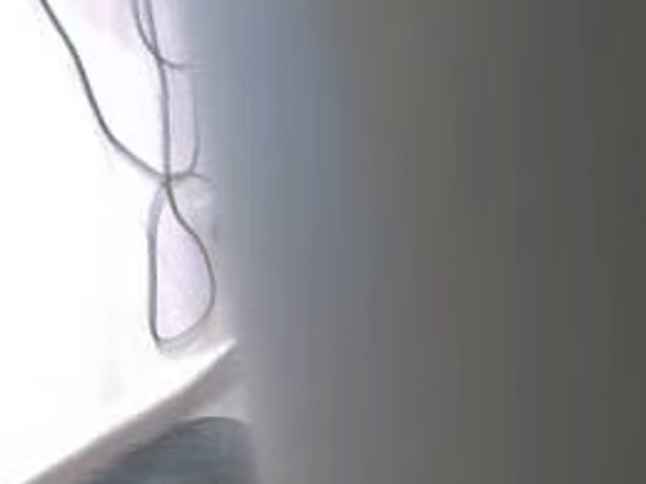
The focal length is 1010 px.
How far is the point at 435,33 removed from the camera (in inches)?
3.31

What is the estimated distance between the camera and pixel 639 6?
7.4cm

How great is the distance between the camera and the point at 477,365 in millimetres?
80

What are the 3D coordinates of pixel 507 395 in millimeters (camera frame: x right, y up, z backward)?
(14, -12, -78)

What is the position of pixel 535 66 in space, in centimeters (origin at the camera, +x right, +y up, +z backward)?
(1.6, 1.3, -7.8)

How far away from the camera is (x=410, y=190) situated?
3.45 inches

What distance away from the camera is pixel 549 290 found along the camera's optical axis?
7.6cm

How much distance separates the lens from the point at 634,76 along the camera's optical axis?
0.241 ft

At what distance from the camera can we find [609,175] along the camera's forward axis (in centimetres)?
7.4

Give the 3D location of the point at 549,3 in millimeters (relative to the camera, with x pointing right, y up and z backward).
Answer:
(17, 18, -77)

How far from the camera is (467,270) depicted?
0.266ft

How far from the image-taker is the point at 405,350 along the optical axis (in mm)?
88
